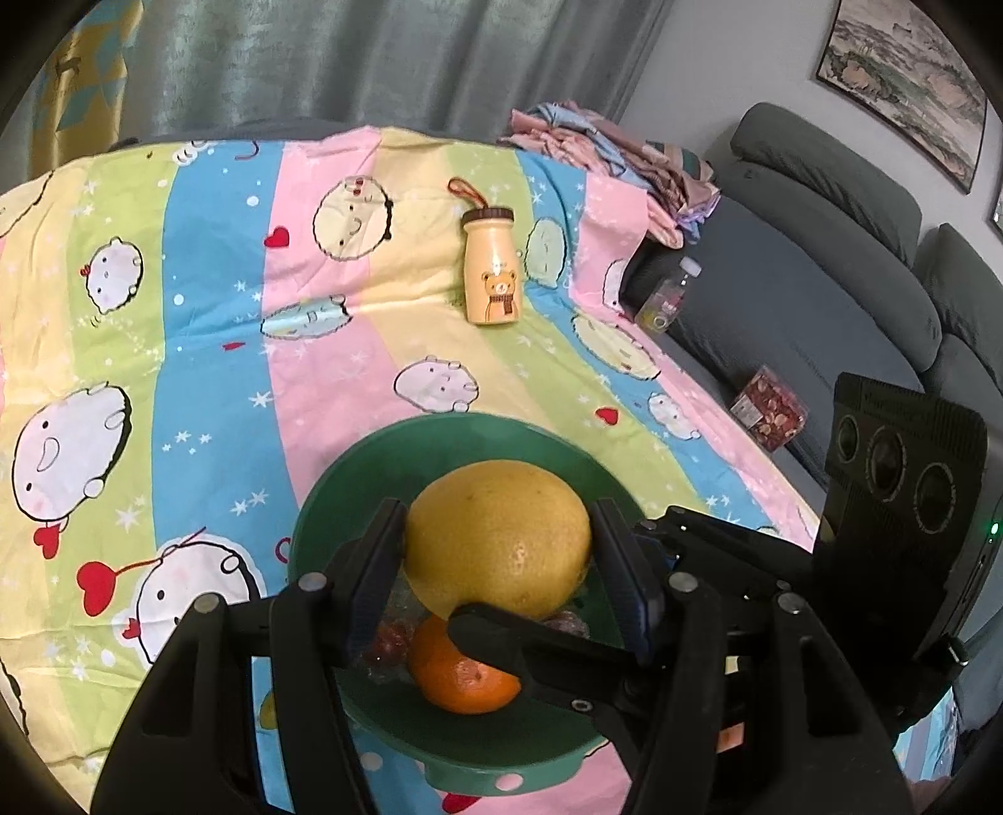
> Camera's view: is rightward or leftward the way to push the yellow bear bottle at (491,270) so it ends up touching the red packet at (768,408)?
rightward
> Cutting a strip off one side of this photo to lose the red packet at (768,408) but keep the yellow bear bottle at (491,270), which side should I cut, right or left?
right
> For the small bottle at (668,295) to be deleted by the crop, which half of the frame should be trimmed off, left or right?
right
